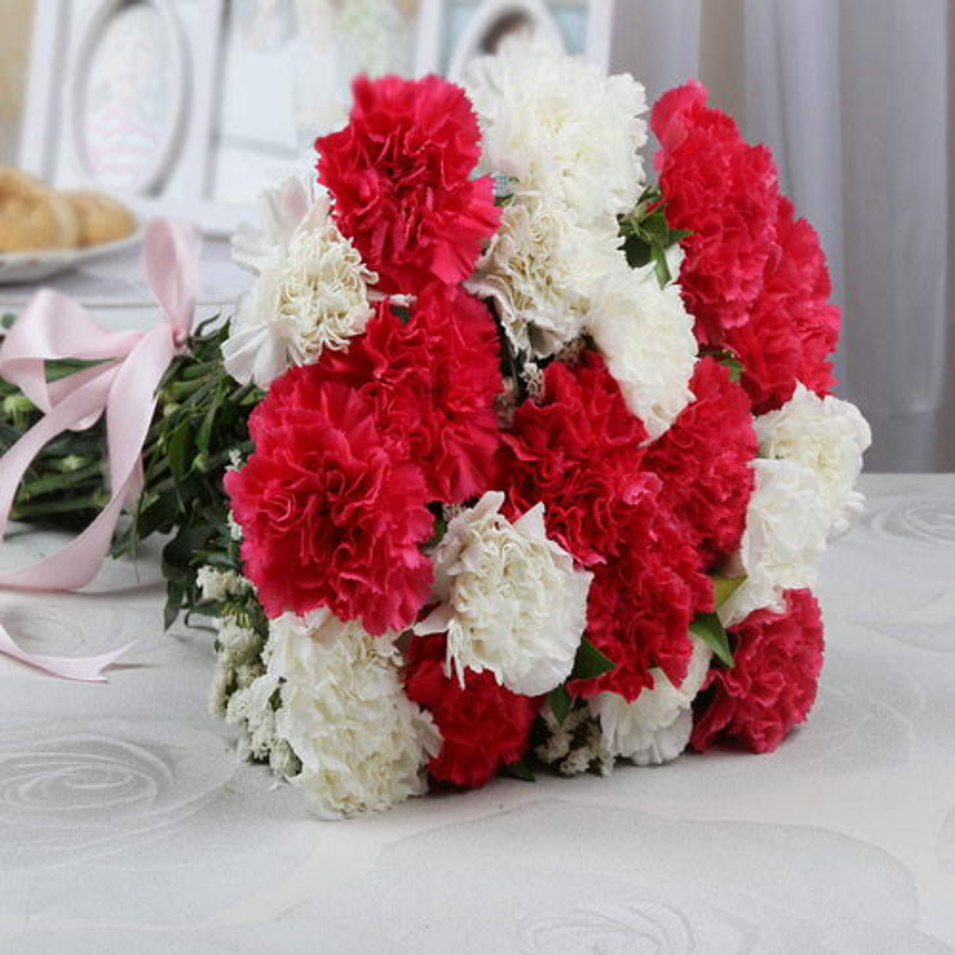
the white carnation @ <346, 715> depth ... 69.6 centimeters
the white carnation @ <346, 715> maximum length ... 6.5 centimeters
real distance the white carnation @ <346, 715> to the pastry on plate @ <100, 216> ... 86.8 centimeters
